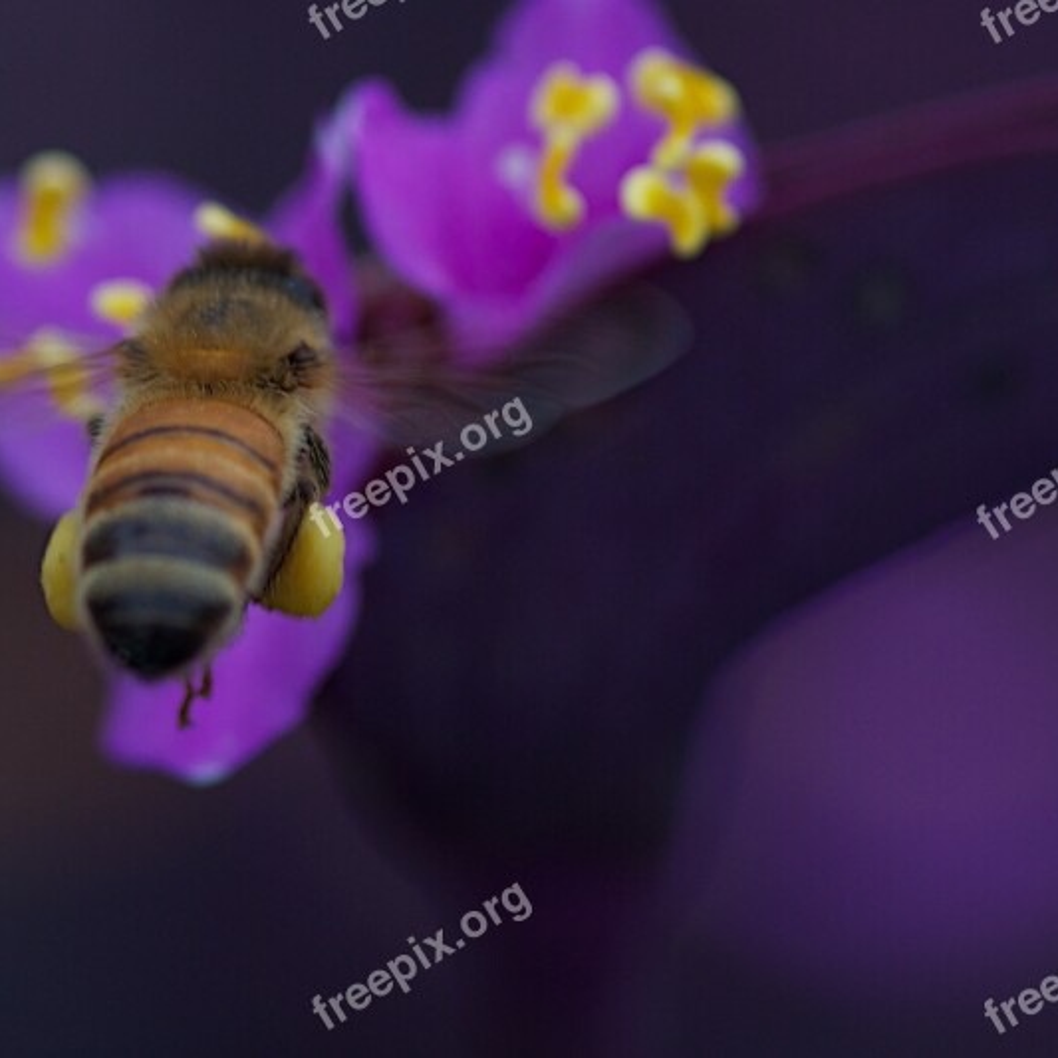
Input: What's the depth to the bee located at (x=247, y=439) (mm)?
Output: 67 mm
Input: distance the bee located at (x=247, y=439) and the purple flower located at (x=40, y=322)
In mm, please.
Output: 15 mm
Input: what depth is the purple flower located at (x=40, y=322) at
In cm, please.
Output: 8.0 cm
